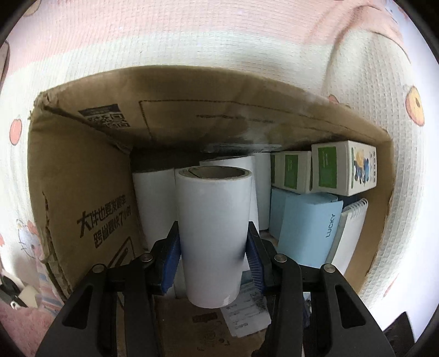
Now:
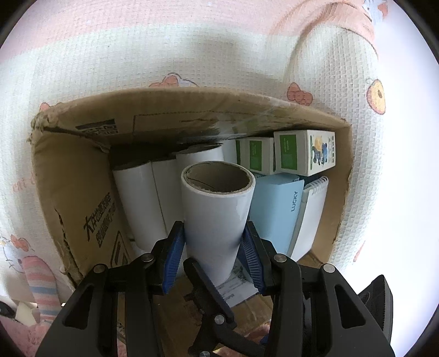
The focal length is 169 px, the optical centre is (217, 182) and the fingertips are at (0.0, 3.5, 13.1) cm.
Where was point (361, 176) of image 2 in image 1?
[402, 199]
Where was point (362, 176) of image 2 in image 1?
[403, 199]
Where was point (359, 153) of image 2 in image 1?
[401, 172]
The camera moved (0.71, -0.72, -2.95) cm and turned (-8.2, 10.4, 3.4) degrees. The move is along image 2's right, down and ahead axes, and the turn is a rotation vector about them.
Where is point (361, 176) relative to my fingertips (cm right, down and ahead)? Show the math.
Match in image 1: (402, 199)
Lens distortion: too large to triangulate
Depth by eye ≈ 19.3 cm
Right of the camera ≈ 22.7 cm
Down from the camera ≈ -0.9 cm
From the fingertips = (right, down, depth) - fingertips = (22.7, -0.9, 19.3) - (0.0, 3.5, 13.1) = (22.7, -4.4, 6.2) cm
Between the fingers? no
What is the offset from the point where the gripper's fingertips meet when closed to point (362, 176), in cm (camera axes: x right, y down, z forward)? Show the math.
Match in image 1: (403, 199)
Lens distortion: too large to triangulate
Depth by eye ≈ 19.1 cm
Right of the camera ≈ 22.7 cm
Down from the camera ≈ -0.9 cm
From the fingertips = (right, down, depth) - fingertips = (22.7, -0.9, 19.1) - (0.0, 3.5, 13.1) = (22.7, -4.4, 6.0) cm
Between the fingers? no
